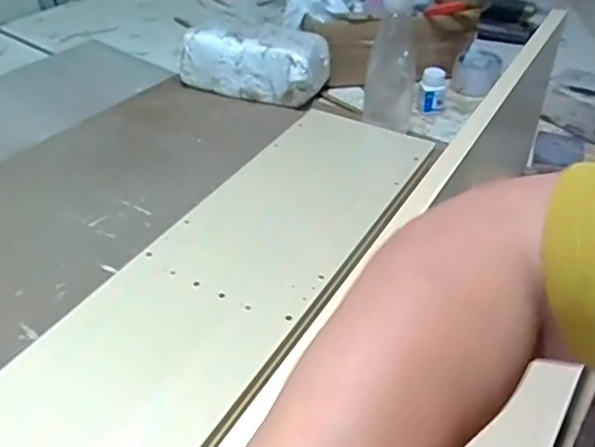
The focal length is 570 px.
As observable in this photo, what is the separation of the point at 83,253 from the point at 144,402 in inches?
10.48

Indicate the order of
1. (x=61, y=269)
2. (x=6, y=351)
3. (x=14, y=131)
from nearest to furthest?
(x=6, y=351)
(x=61, y=269)
(x=14, y=131)

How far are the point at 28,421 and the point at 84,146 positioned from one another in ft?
1.694

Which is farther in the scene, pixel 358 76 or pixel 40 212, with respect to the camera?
pixel 358 76

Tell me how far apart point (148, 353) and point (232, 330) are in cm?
8.2

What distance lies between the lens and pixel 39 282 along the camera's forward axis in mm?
679

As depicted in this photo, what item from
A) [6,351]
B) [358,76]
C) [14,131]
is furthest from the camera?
[358,76]

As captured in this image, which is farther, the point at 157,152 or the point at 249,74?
the point at 249,74

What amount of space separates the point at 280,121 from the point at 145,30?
49.3cm

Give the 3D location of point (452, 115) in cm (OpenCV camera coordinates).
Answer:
(26.0, -18.1, 96.2)

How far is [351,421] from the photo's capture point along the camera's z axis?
0.191 metres

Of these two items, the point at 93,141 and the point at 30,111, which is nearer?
the point at 93,141

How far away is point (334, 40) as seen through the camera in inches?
42.58

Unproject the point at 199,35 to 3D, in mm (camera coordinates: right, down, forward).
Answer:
(-172, -330, 1010)

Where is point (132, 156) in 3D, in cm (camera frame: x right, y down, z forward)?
(-25.6, -10.3, 89.0)

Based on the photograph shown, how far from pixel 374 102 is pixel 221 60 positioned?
287 millimetres

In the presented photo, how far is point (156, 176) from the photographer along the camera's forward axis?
0.850 m

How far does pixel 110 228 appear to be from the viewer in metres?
0.750

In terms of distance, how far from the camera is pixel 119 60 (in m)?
1.119

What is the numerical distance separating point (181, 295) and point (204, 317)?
0.034 metres

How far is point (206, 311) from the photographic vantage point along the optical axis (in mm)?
575

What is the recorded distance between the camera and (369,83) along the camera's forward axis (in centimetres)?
91.7

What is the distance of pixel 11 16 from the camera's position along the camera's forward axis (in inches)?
54.90
